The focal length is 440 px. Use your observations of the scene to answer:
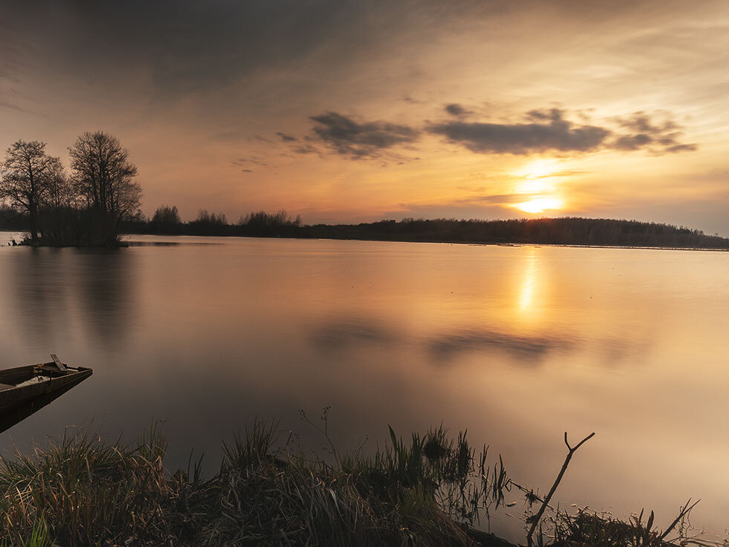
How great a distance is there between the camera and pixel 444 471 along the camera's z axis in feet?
20.4

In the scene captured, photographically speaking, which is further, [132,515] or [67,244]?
[67,244]

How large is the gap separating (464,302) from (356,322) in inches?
324

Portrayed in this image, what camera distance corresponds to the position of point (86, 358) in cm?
1108

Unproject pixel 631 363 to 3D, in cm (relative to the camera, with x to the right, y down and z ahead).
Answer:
(750, 255, 1298)

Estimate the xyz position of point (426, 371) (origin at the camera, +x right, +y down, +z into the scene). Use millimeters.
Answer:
(1541, 2482, 11290)

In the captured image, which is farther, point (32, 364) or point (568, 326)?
point (568, 326)

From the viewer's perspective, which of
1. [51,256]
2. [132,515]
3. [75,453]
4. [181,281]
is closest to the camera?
[132,515]

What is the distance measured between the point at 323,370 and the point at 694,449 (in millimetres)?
7340

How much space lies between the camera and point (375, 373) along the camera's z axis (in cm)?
1093

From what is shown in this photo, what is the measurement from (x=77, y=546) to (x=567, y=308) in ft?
74.3

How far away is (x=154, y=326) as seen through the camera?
601 inches

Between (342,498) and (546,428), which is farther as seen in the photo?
(546,428)

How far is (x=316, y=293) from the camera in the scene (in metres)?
24.9

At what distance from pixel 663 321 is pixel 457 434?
1662 centimetres

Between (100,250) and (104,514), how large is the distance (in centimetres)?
5725

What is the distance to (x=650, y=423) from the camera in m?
8.70

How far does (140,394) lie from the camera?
8.83 metres

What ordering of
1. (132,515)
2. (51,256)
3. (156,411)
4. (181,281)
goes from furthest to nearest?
(51,256)
(181,281)
(156,411)
(132,515)

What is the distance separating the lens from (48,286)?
22688 millimetres

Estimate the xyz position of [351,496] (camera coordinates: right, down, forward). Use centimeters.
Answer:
(-14, 223, 442)

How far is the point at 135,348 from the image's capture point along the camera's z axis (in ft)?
40.3

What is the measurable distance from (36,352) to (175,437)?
24.4 feet
